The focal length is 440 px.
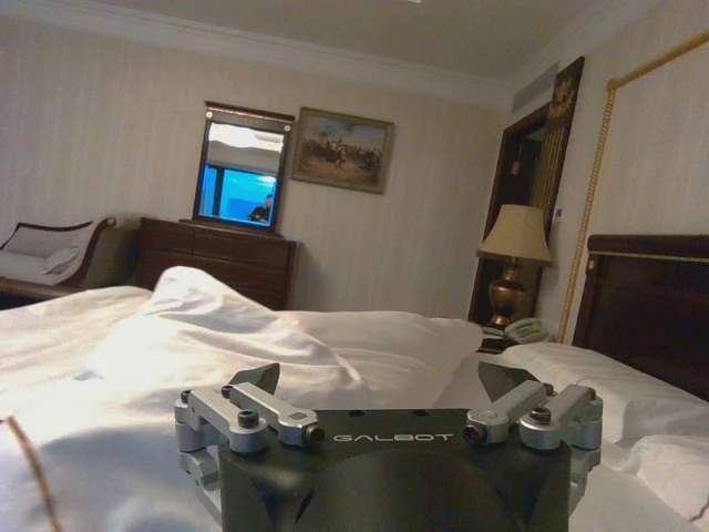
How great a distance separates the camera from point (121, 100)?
3.587 meters

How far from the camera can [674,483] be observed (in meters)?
0.875

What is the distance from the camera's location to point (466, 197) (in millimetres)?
3810

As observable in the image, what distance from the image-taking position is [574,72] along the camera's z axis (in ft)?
8.590

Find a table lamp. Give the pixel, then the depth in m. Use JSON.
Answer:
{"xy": [512, 261], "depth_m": 2.466}

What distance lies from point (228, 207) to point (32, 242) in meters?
1.612

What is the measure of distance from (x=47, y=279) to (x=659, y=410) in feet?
11.382

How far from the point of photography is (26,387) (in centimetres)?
81.0

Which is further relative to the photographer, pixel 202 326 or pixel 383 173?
pixel 383 173

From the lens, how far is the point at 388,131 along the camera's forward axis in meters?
3.722

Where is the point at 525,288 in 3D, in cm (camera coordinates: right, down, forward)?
(97.2, 10.5, 251.2)

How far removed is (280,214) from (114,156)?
4.766 ft

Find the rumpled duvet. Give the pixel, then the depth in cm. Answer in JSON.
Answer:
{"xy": [223, 334], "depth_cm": 60.5}

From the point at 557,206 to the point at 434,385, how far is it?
6.292 feet

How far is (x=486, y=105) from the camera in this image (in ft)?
12.329

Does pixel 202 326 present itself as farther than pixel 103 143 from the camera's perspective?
No

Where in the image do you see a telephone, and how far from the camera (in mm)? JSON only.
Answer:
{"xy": [531, 328], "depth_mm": 2248}

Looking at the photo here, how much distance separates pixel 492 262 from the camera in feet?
11.999

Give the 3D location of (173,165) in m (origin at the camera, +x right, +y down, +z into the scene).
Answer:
(-1.537, -0.879, 3.649)

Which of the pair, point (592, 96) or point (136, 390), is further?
point (592, 96)
